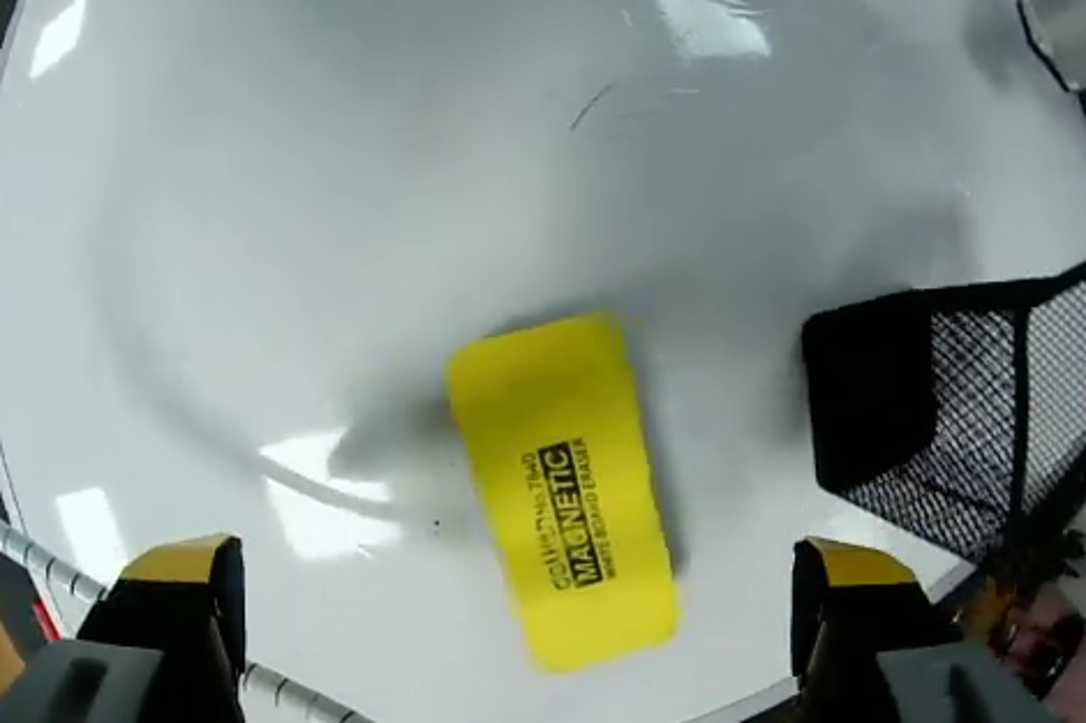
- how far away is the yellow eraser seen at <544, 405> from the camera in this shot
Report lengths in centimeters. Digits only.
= 13.3
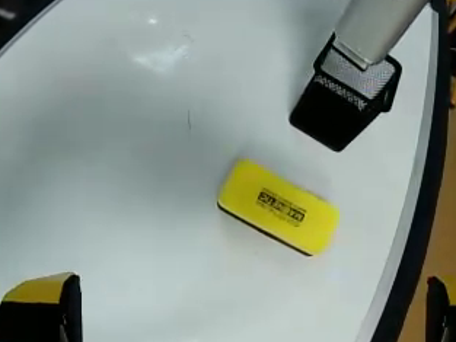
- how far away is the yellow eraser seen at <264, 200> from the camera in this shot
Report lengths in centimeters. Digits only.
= 27.6
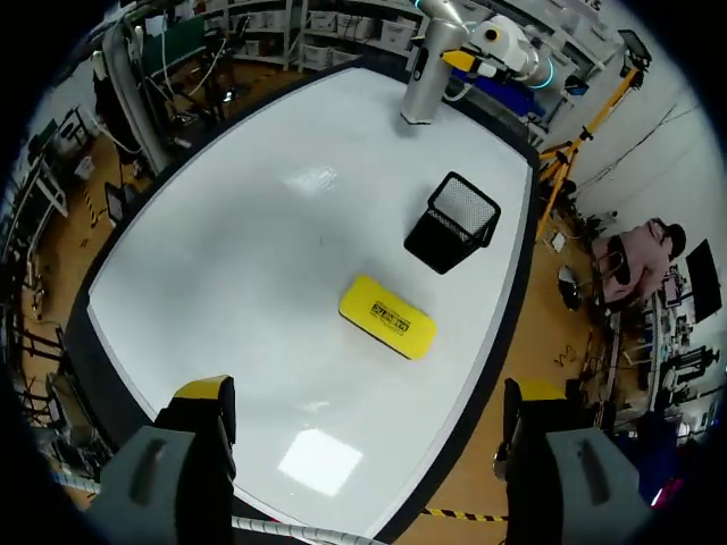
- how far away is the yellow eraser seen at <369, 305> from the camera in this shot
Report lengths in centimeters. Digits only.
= 26.2
